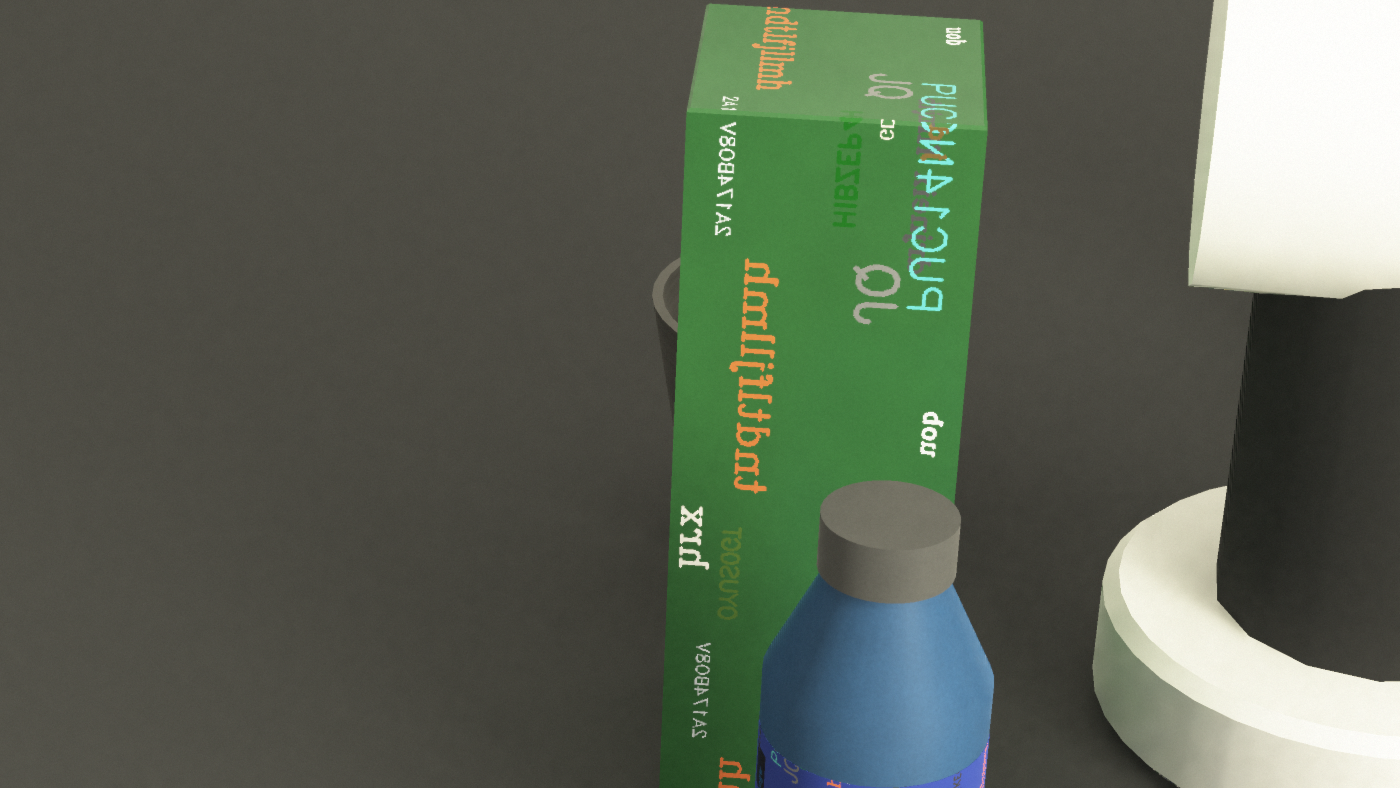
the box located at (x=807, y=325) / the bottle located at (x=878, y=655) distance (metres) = 0.09
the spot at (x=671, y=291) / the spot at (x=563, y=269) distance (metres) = 0.18
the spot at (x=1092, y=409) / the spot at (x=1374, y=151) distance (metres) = 0.29
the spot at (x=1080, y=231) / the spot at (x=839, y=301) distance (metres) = 0.42
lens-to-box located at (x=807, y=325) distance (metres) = 0.70
